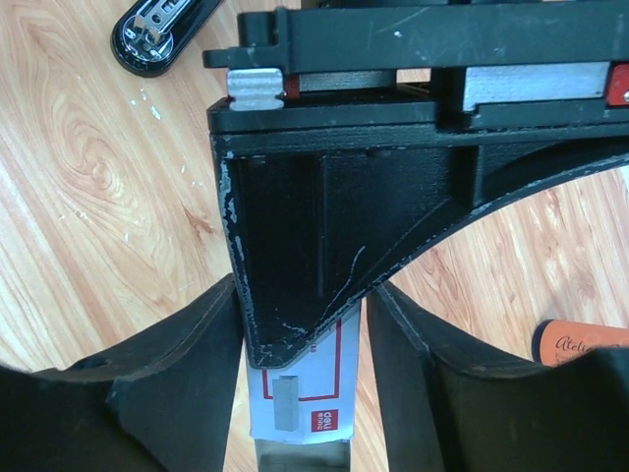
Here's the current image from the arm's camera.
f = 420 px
> Tell me the distance between point (628, 297) and point (109, 208). Measure in millimetres.
590 millimeters.
> is point (64, 32) closer than 600 millimeters to the camera
Yes.
> How much more distant than point (121, 123) is point (536, 300)? Measure in millimetres.
187 millimeters.
